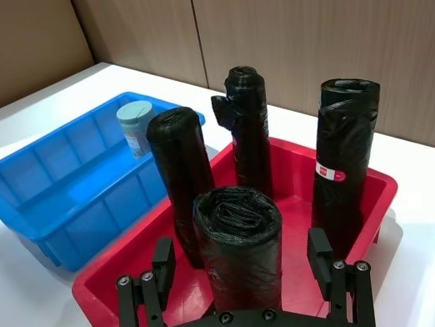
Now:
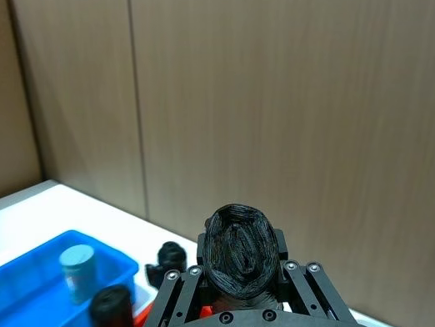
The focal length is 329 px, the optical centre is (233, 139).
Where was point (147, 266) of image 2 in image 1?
[213, 99]
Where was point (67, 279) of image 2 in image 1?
[127, 136]
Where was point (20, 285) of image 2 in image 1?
[84, 148]
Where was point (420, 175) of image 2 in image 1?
out of view
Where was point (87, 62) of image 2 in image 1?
out of view
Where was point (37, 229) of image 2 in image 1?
[96, 105]
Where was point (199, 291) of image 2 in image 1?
on the gripper
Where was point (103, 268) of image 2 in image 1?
hidden
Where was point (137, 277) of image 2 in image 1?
[204, 139]
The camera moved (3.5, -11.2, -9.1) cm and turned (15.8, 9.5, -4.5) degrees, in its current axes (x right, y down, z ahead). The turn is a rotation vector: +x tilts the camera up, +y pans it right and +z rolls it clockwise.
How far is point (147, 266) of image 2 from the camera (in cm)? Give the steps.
In image 1: (213, 99)
Lens distortion: small
With the camera's turn undone = (213, 99) rotated by (-15.8, -9.5, 4.5) degrees = (156, 187)
Disparity in y = 187 - 266 = -79 px
Pixels from centre = 187 - 139 = 48 px
Depth = (focal length * move down - pixels from centre * move ahead) / disparity = (329 * (-11.2) - 48 * (-9.1)) / (-79) = (-3684.8 - (-436.8)) / (-79) = -3248 / (-79) = 41.1 cm
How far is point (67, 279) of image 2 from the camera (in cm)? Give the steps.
In image 1: (127, 136)
Lens distortion: small
With the camera's turn undone = (127, 136) rotated by (-15.8, -9.5, 4.5) degrees = (54, 220)
Disparity in y = 220 - 279 = -59 px
Pixels from centre = 220 - 139 = 81 px
Depth = (focal length * move down - pixels from centre * move ahead) / disparity = (329 * (-11.2) - 81 * (-9.1)) / (-59) = (-3684.8 - (-737.1)) / (-59) = -2947.7 / (-59) = 50.0 cm
